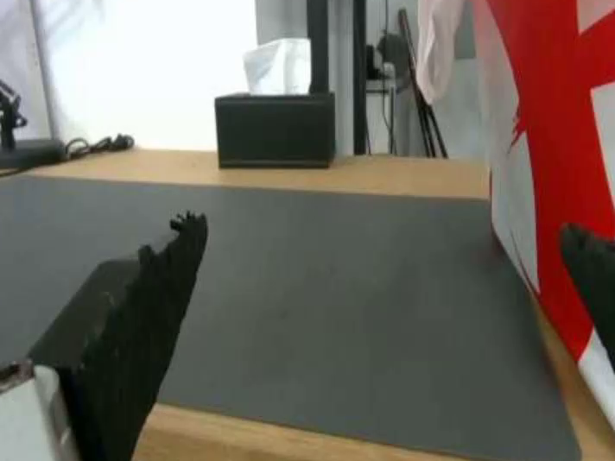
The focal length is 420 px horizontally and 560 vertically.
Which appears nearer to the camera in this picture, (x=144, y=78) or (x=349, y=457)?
(x=349, y=457)

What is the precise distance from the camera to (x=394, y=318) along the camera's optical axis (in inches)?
12.37

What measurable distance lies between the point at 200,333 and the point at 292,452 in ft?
0.410

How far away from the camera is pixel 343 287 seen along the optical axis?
363mm

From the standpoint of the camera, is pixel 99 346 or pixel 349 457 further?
pixel 349 457

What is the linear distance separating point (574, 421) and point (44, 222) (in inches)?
23.26

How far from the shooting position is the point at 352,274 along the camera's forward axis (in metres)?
0.381

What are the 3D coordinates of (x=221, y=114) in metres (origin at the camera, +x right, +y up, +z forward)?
(-0.149, 0.154, 0.755)

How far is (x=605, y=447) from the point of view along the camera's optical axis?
0.650ft

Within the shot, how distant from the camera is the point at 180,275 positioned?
117mm

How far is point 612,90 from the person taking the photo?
0.165 m

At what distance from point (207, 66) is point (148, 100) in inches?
6.35

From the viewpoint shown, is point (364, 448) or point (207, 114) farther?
point (207, 114)

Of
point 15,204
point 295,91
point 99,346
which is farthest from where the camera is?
point 295,91

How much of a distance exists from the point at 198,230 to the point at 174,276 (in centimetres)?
1.7

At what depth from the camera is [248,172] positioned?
744mm

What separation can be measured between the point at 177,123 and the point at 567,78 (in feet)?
2.912

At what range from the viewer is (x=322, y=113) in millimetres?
720

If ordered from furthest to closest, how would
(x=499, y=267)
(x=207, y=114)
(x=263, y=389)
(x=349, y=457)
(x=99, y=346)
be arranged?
1. (x=207, y=114)
2. (x=499, y=267)
3. (x=263, y=389)
4. (x=349, y=457)
5. (x=99, y=346)

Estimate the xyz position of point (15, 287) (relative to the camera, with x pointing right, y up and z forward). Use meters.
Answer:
(-0.262, -0.039, 0.401)

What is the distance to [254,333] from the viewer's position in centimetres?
31.4

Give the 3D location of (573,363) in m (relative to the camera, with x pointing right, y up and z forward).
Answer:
(0.170, -0.064, 0.251)

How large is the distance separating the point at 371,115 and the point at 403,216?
1.387m
